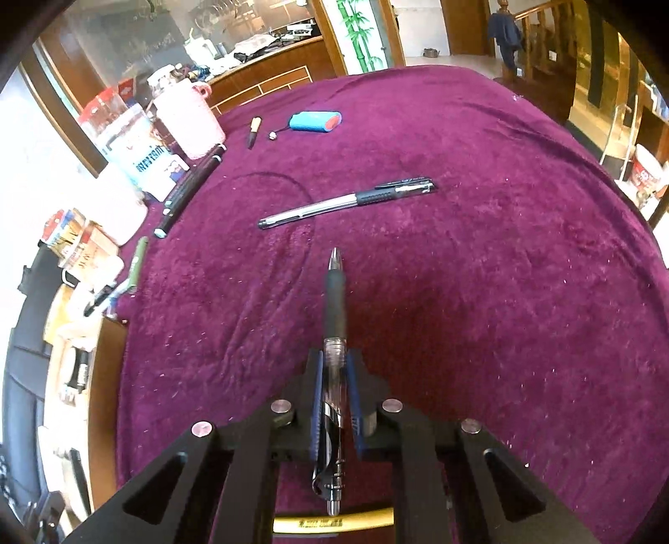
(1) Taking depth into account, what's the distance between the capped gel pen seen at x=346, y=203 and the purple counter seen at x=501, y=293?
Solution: 12.8 centimeters
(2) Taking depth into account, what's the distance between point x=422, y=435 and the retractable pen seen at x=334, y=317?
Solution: 7.6 centimeters
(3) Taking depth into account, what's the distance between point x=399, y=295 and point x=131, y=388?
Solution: 23.7 centimeters
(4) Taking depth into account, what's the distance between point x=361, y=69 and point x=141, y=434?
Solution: 135.3 centimeters
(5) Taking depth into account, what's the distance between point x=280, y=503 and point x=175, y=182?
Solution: 43.5 centimeters
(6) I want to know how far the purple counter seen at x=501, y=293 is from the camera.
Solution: 12.6 centimeters
